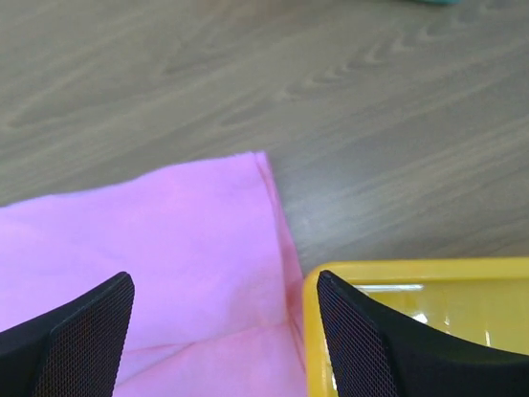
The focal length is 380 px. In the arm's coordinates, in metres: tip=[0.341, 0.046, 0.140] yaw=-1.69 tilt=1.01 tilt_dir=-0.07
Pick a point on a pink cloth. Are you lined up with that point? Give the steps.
Pink cloth: pixel (210, 382)
Where the gripper would land, going straight down: (243, 282)
Offset right in the image ≈ -0.024 m
Offset up in the image ≈ -0.070 m
Image right, in the arm's axes = (cos(yaw), sin(yaw)) = (cos(-1.69), sin(-1.69)) = (-0.119, -0.993)
Image up, in the arm's axes = (-sin(yaw), cos(yaw)) = (0.993, -0.119)
Move = offset right × image right + offset up × image up = -0.024 × (-0.119, -0.993) + (-0.070) × (0.993, -0.119) = (-0.067, 0.032) m
Target = tip + move = (0.341, 0.046) + (-0.067, 0.032) = (0.274, 0.078) m
Distance to move = √((-0.067)² + 0.032²) = 0.074 m
Lined up (within 0.02 m)? 0.074 ≥ 0.02, so no
